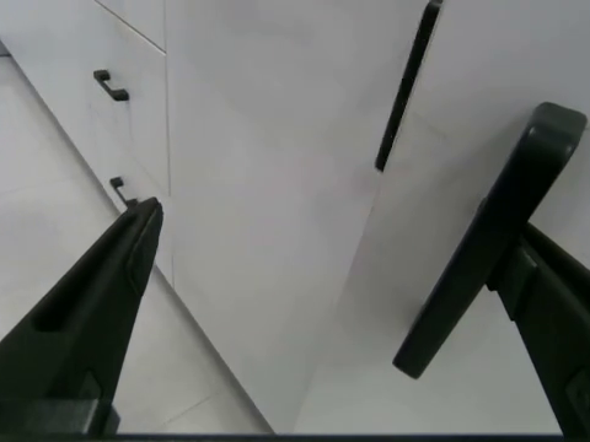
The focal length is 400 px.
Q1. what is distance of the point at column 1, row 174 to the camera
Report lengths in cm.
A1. 108.5

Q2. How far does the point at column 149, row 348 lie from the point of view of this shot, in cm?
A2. 76.4

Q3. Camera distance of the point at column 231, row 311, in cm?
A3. 59.6

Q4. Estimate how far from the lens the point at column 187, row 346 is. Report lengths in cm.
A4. 77.5

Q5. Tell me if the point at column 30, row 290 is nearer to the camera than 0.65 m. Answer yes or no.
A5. no

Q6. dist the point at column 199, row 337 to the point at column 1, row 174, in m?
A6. 0.761

